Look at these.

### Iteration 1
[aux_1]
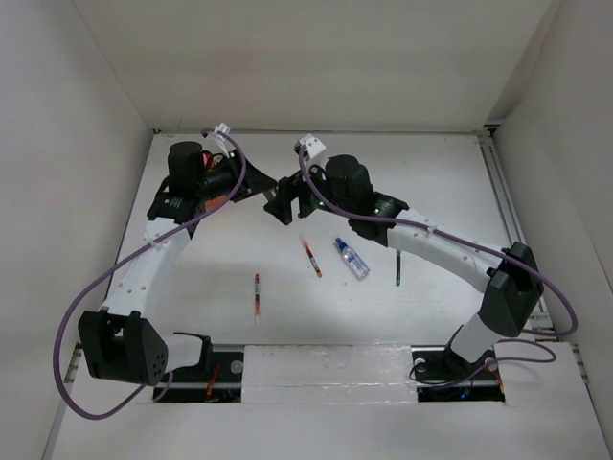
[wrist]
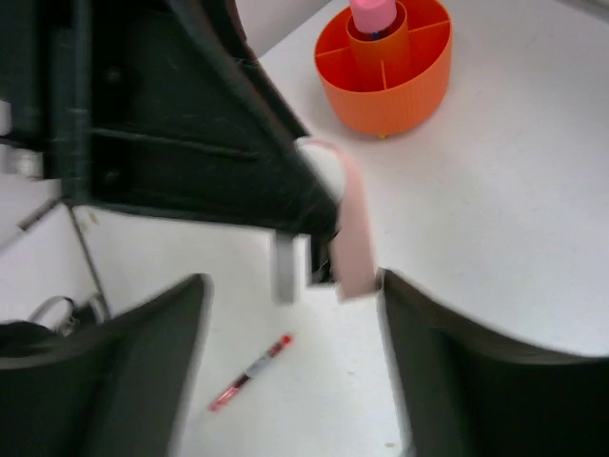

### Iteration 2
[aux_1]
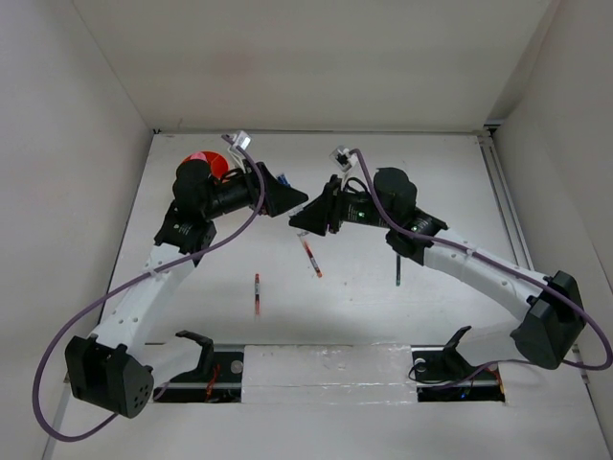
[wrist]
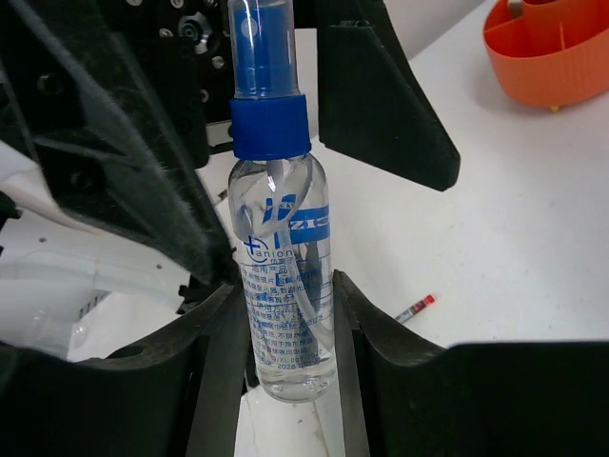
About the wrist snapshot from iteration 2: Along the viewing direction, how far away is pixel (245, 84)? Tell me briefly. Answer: Its depth is about 4.0 inches.
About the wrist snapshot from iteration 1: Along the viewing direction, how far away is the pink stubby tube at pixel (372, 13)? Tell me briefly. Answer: 13.9 inches, roughly.
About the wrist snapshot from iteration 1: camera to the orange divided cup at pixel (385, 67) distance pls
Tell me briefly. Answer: About 15.5 inches from the camera.
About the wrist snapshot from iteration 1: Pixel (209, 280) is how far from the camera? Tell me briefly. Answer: It's about 18.3 inches away.
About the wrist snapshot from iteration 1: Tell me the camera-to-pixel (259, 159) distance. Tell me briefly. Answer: The depth is 4.9 inches.
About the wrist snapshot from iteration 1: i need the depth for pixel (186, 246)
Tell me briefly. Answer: Estimated at 19.6 inches.
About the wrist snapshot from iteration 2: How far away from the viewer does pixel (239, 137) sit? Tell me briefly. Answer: 4.1 inches, roughly.
